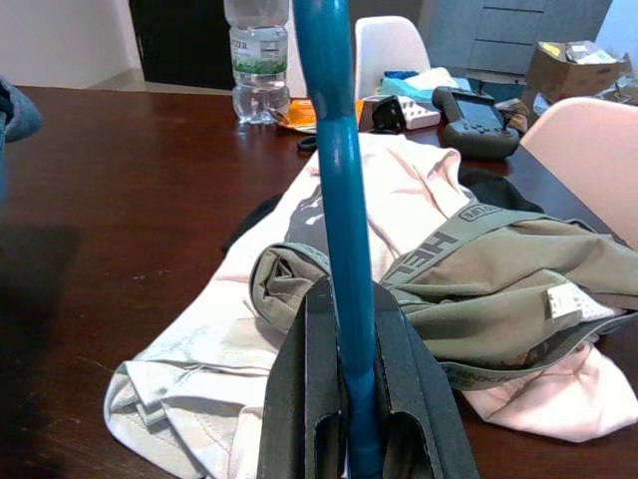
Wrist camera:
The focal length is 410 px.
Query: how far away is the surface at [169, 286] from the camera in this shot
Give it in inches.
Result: Roughly 12.2 in.
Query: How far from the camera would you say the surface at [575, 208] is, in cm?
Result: It's about 43.8 cm away.
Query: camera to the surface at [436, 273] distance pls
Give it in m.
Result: 0.249 m, roughly.
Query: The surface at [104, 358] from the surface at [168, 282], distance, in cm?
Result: My estimate is 7.5 cm.
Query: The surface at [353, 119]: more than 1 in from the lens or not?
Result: Yes
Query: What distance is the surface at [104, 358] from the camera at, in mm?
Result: The surface at [104, 358] sits about 253 mm away.
